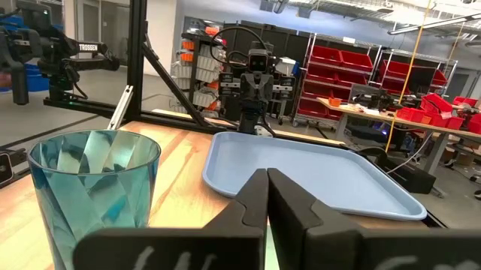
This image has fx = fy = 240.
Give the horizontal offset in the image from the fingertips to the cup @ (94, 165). left 142 mm
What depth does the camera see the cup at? approx. 217 mm
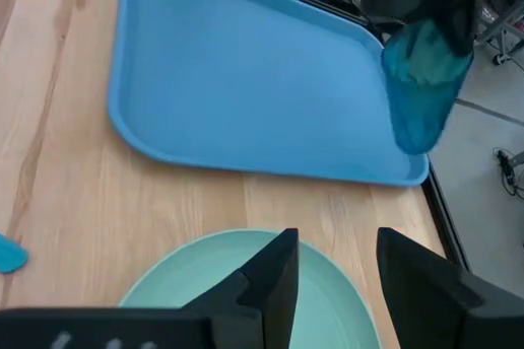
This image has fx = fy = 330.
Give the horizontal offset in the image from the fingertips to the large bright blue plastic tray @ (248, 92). left 84 mm
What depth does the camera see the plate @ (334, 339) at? approx. 316 mm
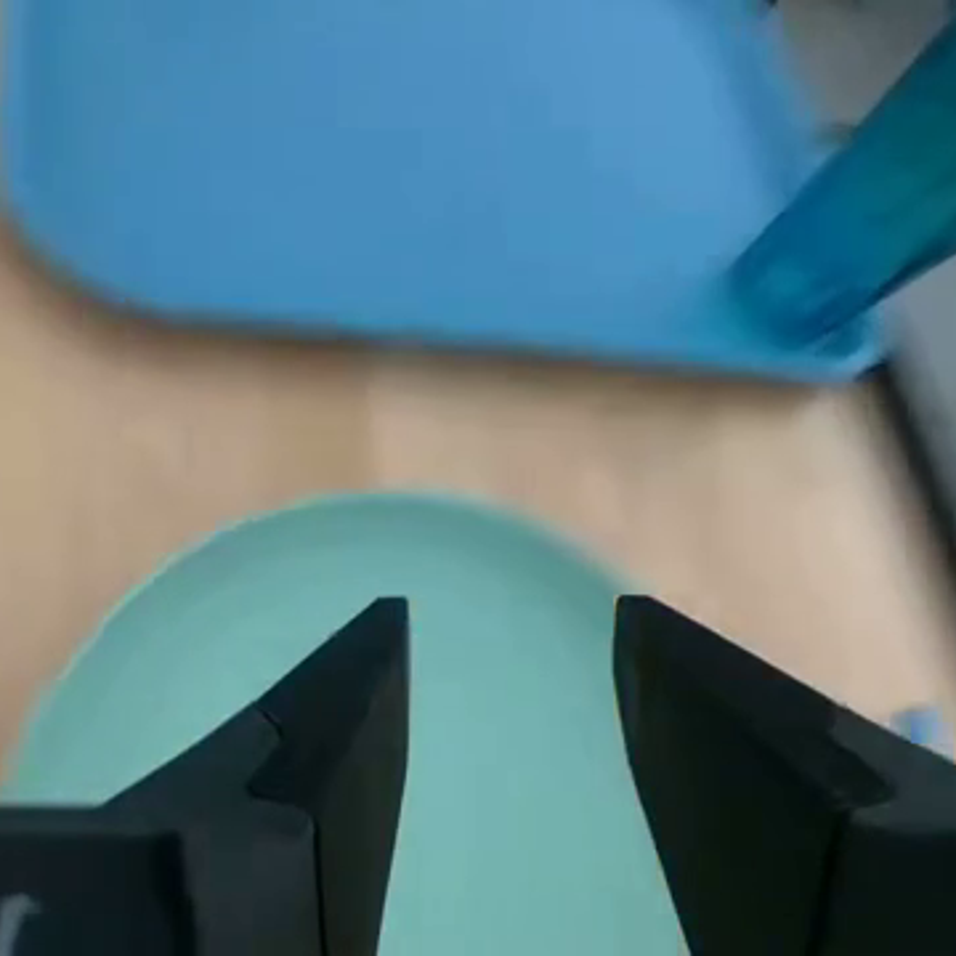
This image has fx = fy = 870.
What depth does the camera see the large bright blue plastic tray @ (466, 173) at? approx. 411 mm
